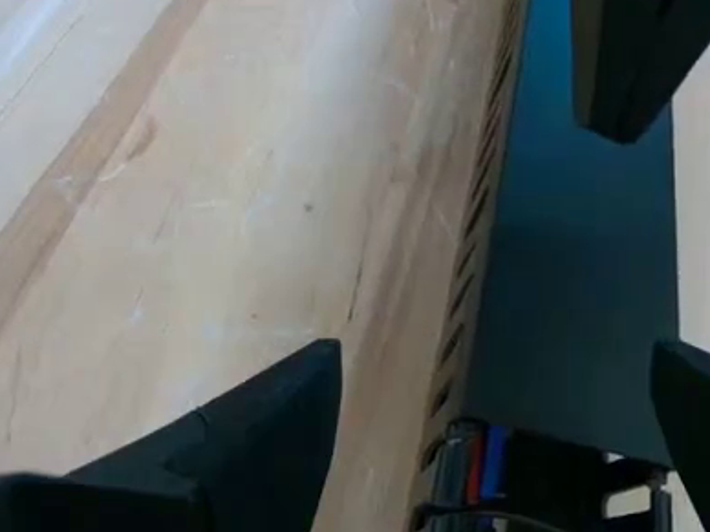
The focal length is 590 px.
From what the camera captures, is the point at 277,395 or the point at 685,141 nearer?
the point at 277,395

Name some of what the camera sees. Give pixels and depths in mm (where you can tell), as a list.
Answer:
- cables (471, 476)
- bar (577, 295): 136 mm

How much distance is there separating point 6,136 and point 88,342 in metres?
0.075

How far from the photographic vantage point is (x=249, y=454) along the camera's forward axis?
0.068m

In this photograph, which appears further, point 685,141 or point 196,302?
point 685,141

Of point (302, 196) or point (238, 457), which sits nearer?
point (238, 457)

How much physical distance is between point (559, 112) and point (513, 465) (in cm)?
9.9

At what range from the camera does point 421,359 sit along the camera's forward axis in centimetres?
17.5

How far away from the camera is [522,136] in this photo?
0.156 m

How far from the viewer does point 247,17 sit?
237 millimetres

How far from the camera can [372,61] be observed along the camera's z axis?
9.30 inches

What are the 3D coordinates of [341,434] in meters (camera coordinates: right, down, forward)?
(-0.003, 0.045, 0.161)

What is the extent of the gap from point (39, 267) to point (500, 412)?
0.131 metres

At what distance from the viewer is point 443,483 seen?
0.380 ft

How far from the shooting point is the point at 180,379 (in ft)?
0.536

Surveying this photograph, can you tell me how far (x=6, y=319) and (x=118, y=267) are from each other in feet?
0.096

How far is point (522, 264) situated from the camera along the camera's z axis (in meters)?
0.137

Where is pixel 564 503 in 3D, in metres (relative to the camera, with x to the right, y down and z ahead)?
(0.042, 0.047, 0.113)
